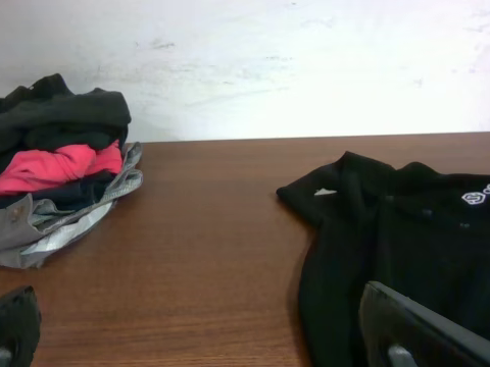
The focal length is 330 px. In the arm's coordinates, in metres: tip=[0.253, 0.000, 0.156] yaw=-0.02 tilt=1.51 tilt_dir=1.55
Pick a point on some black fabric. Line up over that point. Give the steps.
Black fabric: pixel (45, 118)
Going straight down, the gripper lands: below the picture
Gap right in the picture ≈ -0.175 m
Gap up in the picture ≈ 0.292 m
Picture right, in the arm's axes = (cos(yaw), sin(yaw)) = (cos(-0.02), sin(-0.02)) = (1.000, -0.020)
Picture up, in the arm's axes = (-sin(yaw), cos(yaw)) = (0.020, 1.000)
Move = gap right · picture right + gap up · picture up = -0.175 · (1.000, -0.020) + 0.292 · (0.020, 1.000) = (-0.169, 0.295) m
Target = tip + move = (0.253, 0.000) + (-0.169, 0.295) = (0.084, 0.295) m
Distance to move = √((-0.169)² + 0.295²) = 0.340 m
Already lined up (within 0.02 m)? 0.340 ≥ 0.02, so no
